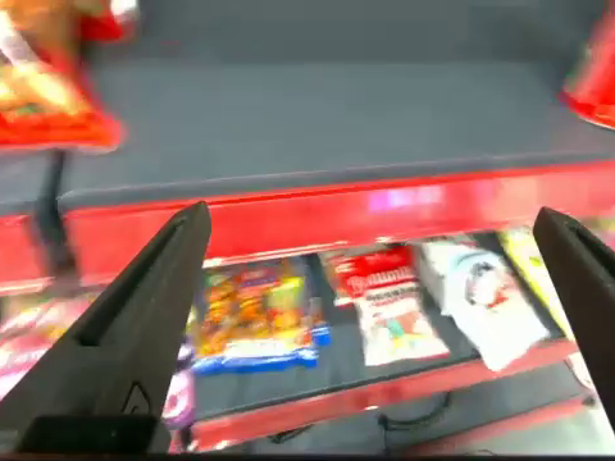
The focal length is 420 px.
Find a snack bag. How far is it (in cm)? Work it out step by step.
Location: (377, 281)
Opposite edges: (371, 253), (407, 358)
Size in the image = sqrt((407 - 371)**2 + (358 - 253)**2) = 111 px
Actual size ~ 14.1 cm
Depth = focal length * actual size / size in the image = 420 * 14.1 / 111 = 53.4 cm
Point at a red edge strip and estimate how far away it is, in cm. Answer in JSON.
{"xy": [223, 430], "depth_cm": 45.7}
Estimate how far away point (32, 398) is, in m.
0.07
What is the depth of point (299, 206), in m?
0.22
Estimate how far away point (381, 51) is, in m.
0.31
